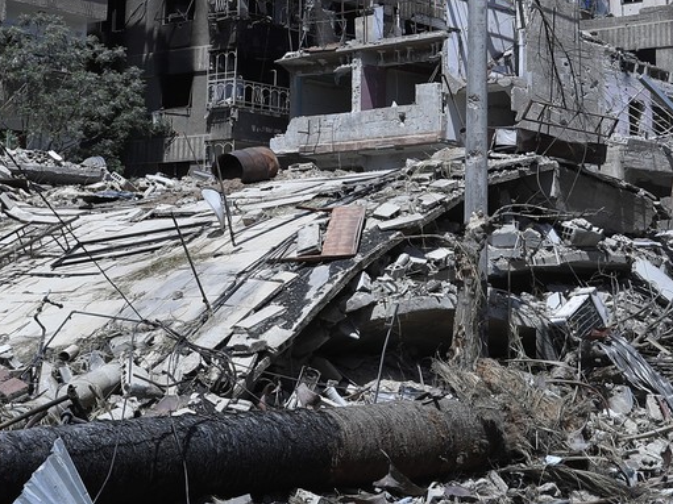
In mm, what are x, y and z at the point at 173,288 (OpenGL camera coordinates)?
(-1821, -407, -15333)

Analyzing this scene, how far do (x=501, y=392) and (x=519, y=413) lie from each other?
477 mm

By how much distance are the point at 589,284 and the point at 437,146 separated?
737 inches

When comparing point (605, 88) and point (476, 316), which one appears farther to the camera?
point (605, 88)

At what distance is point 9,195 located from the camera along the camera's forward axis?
21992 millimetres

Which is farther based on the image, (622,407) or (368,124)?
(368,124)

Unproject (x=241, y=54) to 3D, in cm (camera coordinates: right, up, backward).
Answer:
(-291, 606, -4188)

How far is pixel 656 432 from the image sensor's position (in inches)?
567

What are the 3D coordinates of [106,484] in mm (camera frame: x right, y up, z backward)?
(-1544, -1556, -9274)

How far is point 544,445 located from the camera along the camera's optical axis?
12.9 metres

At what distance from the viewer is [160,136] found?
42167 mm

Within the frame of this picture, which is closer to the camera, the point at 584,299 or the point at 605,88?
the point at 584,299

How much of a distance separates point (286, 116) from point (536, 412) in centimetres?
3040

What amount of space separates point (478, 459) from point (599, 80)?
26.7m

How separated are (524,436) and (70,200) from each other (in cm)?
1137

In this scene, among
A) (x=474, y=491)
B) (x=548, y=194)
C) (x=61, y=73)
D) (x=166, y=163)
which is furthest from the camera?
(x=166, y=163)

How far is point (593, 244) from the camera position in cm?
1788

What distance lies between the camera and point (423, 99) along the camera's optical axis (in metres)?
37.5

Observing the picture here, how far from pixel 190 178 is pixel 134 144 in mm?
16975

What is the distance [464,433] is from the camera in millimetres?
11914

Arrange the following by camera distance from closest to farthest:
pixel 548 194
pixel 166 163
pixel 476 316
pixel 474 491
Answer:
pixel 474 491
pixel 476 316
pixel 548 194
pixel 166 163

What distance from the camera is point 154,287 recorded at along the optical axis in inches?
613

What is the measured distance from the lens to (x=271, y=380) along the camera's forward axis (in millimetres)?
12896
